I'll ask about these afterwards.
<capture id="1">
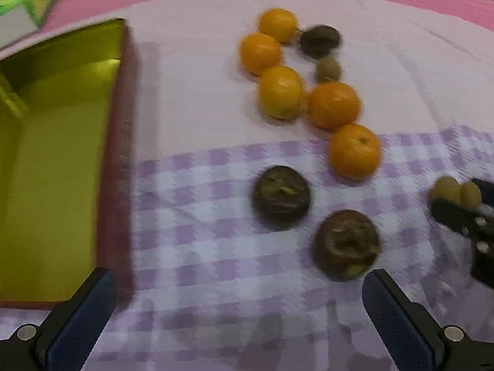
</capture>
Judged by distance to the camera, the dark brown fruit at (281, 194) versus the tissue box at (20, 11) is closer.
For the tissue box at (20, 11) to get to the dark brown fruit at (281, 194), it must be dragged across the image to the right.
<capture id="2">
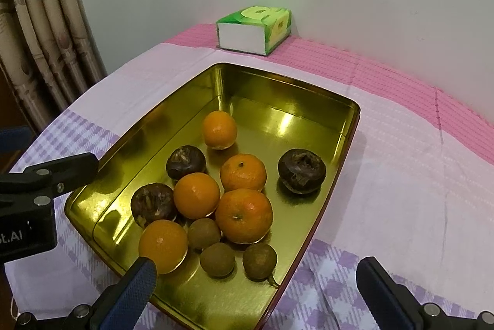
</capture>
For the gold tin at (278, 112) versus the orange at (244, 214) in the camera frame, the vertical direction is up.
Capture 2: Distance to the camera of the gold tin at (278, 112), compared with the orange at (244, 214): farther.
